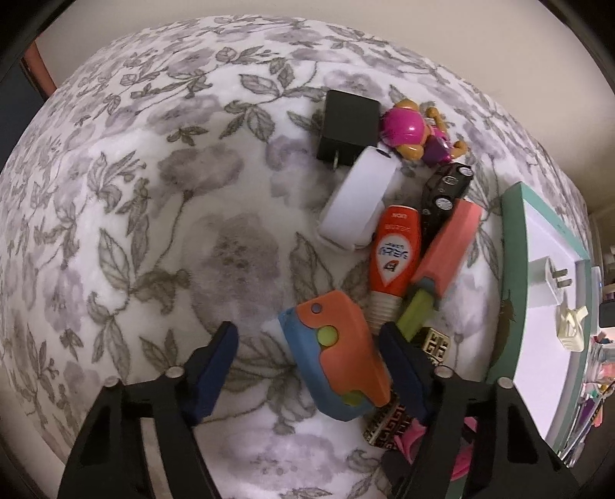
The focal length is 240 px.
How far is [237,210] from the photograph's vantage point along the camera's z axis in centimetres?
12.8

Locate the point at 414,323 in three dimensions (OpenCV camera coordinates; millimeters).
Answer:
(51, 28, 101)

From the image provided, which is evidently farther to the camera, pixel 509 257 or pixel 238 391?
pixel 509 257

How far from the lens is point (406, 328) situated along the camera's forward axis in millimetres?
101

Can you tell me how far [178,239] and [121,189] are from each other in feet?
0.235

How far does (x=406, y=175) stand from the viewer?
0.468 ft

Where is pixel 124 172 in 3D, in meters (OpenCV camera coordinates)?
(-0.136, -0.068, 0.128)

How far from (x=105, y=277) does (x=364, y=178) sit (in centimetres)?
17.0

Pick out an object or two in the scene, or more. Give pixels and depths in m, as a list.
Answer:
- orange-blue toy [338,357]: 0.096 m

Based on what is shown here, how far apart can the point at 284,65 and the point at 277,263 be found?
0.189 meters

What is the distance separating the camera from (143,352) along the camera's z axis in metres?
0.105

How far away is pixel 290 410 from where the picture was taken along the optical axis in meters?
0.107

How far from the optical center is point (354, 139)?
4.70 inches

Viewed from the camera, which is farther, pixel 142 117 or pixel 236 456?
pixel 142 117

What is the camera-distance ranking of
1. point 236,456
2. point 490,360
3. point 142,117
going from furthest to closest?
point 142,117 > point 490,360 > point 236,456

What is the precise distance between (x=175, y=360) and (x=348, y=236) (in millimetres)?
115

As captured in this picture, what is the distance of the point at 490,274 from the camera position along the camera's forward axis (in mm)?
133

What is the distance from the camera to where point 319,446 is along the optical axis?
0.338 feet
